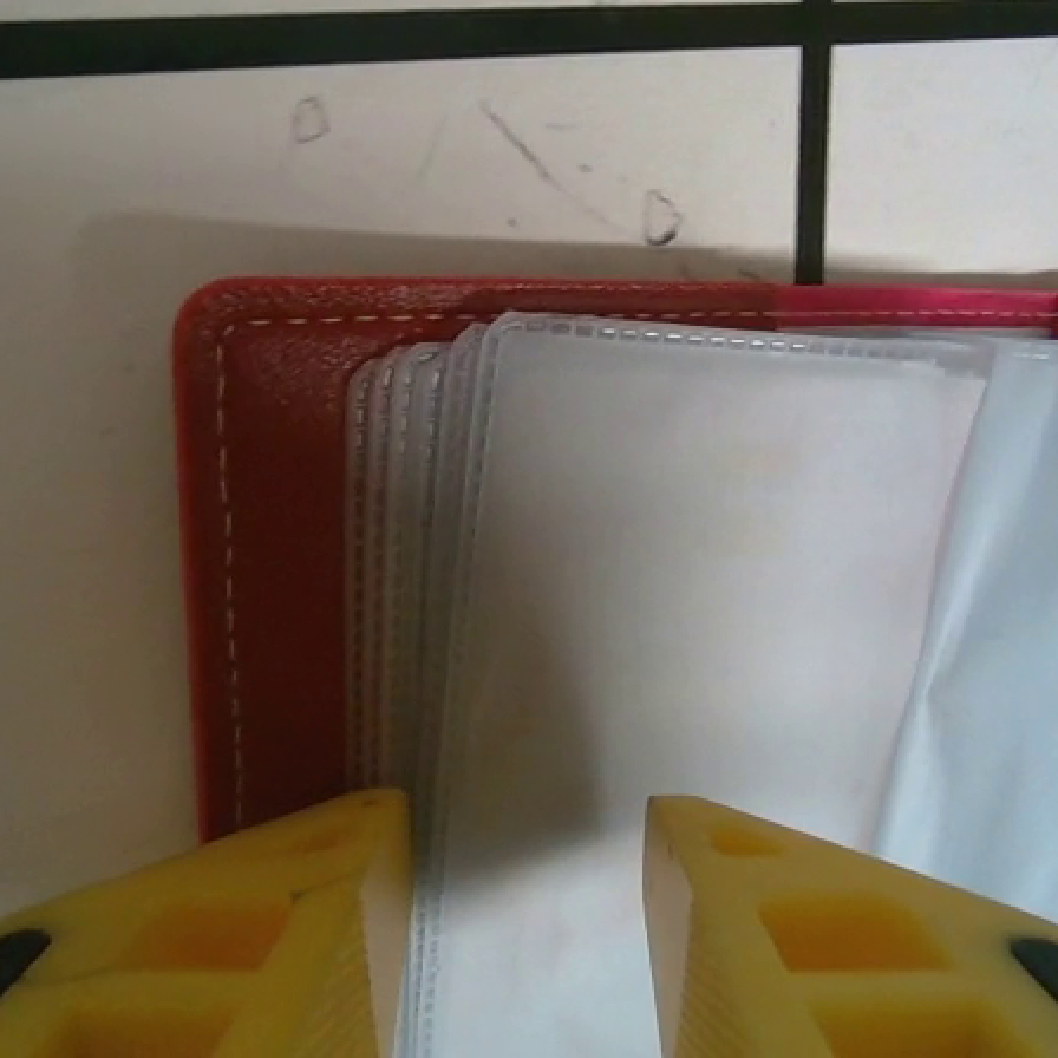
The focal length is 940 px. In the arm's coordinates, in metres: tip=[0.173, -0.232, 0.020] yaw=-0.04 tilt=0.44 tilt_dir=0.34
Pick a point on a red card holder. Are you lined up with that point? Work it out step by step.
Red card holder: pixel (270, 350)
Spot straight below the gripper: (508, 807)
Error right in the picture ≈ -0.020 m
Error up in the picture ≈ 0.048 m
Picture right, in the arm's axes = (cos(yaw), sin(yaw)) = (cos(-0.04), sin(-0.04)) = (0.999, -0.040)
Picture up, in the arm's axes = (-sin(yaw), cos(yaw)) = (0.040, 0.999)
Move = error right × picture right + error up × picture up = -0.020 × (0.999, -0.040) + 0.048 × (0.040, 0.999) = (-0.018, 0.049) m
New position = tip + move = (0.173, -0.232) + (-0.018, 0.049) = (0.155, -0.183) m
Distance to move = √((-0.018)² + 0.049²) = 0.052 m
Lined up (within 0.02 m)? 0.052 ≥ 0.02, so no
